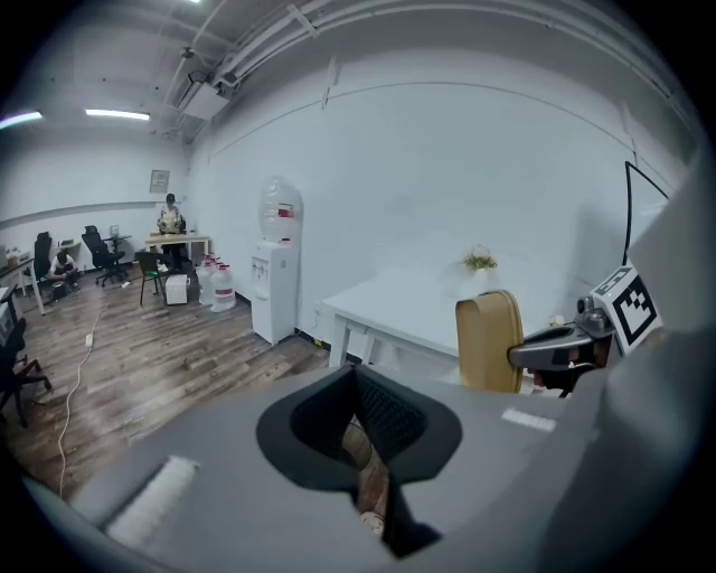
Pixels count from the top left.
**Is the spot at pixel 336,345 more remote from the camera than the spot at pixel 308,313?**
No

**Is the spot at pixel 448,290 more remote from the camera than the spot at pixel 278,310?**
No

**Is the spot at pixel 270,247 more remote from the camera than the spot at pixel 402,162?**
Yes

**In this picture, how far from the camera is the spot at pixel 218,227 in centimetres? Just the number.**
197.6

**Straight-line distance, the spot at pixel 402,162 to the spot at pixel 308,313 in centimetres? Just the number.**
135.1

